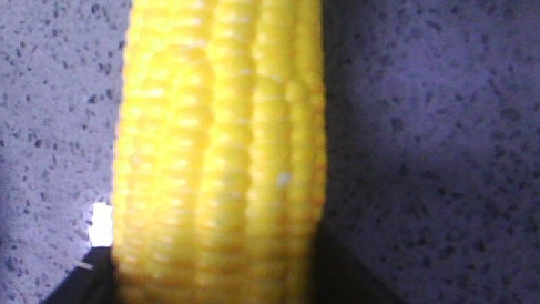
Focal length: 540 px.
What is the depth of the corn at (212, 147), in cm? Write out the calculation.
Real span ≈ 4.2 cm
Opposite edges: (115, 147), (325, 147)
Span in pixels = 325 − 115 = 210 px
Distance from the camera = focal length × real span ÷ span in pixels = 540 × 4.2 ÷ 210 = 10.8 cm
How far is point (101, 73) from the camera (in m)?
0.159
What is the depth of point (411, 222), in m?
0.135
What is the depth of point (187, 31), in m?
0.104
